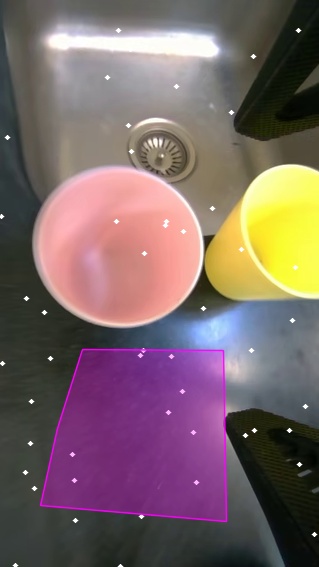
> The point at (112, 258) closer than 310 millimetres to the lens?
Yes
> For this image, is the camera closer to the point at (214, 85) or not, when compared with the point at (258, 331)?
No
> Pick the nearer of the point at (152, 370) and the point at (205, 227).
The point at (152, 370)
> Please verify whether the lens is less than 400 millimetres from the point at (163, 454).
Yes
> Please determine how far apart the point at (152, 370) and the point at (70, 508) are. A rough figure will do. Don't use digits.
Ninety-seven millimetres
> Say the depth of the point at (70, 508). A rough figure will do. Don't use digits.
One hundred seventy-six millimetres
